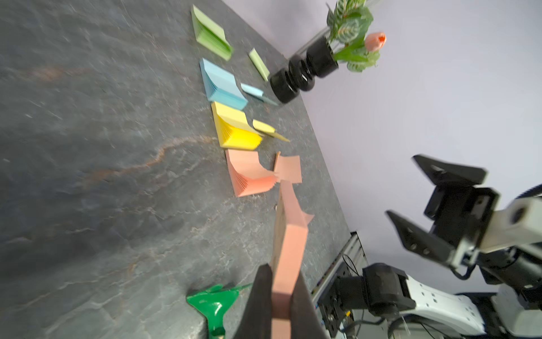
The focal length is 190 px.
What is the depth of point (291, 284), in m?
0.074
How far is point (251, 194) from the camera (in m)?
0.341
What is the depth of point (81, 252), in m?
0.154
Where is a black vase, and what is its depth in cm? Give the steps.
Location: (292, 79)
Opposite edges: (293, 56), (313, 86)
Apparent span = √((313 - 293)² + (86 - 56)²) = 36 px
Physical span ≈ 9.8 cm
Depth = focal length · physical span / apparent span = 190 · 9.8 / 36 = 51.7 cm
